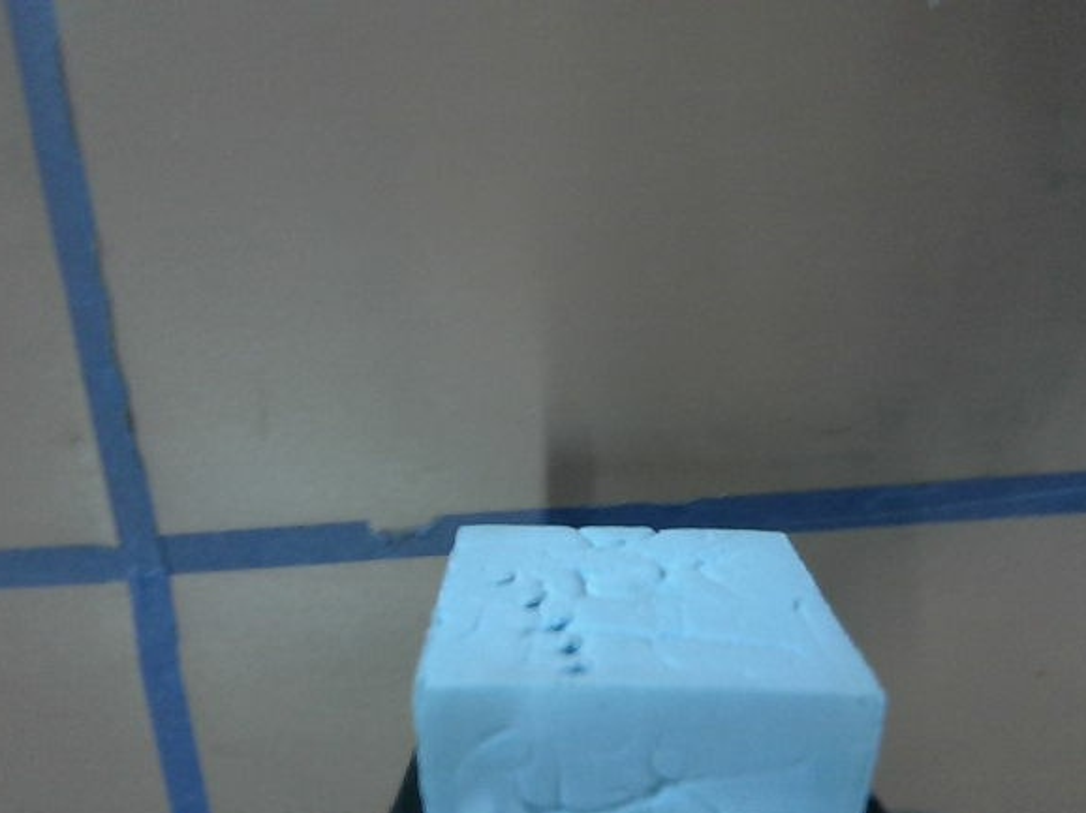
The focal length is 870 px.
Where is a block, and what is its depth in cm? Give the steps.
Pixel: (649, 708)
Edges: (416, 713), (884, 713)
Apparent size = 884 − 416 = 468 px
True size ≈ 5.8 cm
Distance from the camera = focal length × true size / apparent size = 870 × 5.8 / 468 = 10.8 cm
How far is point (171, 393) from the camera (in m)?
0.20
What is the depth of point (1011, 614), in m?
0.20
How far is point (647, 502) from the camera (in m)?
0.20
